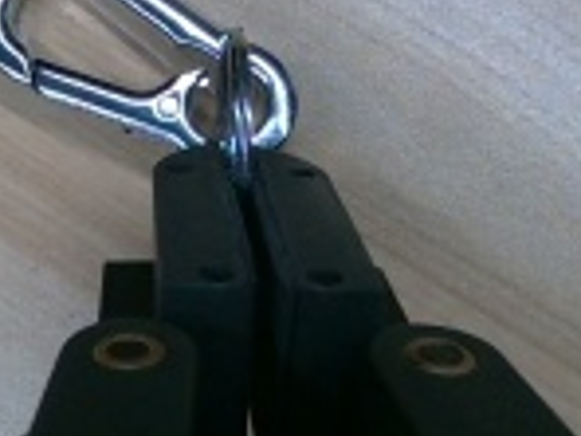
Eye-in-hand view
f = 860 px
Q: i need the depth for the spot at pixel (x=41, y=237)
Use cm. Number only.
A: 11.8
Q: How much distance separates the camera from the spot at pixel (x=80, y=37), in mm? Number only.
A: 121
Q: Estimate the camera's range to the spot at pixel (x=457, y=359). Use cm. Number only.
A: 7.6
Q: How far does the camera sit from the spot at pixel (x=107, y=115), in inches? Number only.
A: 4.7
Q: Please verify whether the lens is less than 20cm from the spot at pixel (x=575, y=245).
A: Yes
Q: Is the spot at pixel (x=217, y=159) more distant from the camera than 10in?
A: No
